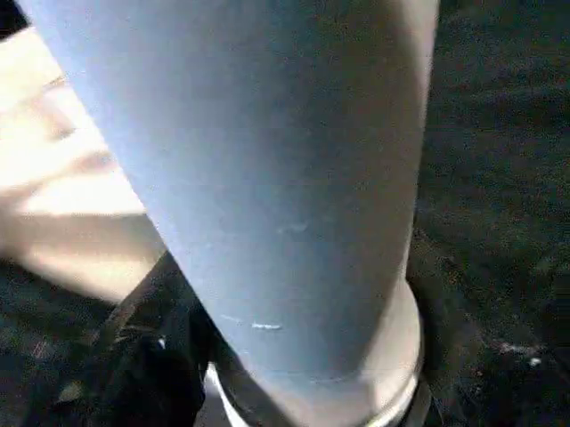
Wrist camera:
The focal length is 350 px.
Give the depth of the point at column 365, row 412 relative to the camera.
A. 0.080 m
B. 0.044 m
A
